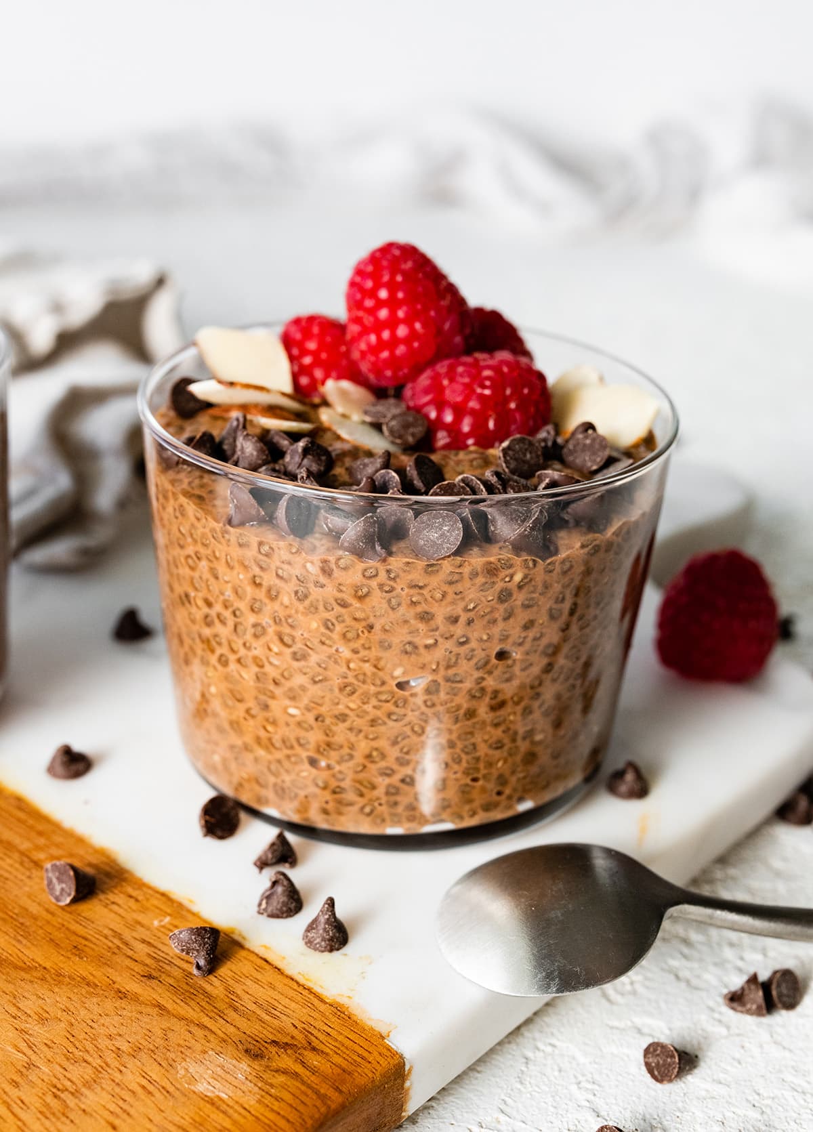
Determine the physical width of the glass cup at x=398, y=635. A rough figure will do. 81 mm.
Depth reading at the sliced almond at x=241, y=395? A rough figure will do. 315 mm.
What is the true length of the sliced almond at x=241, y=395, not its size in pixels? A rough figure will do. 19 mm.
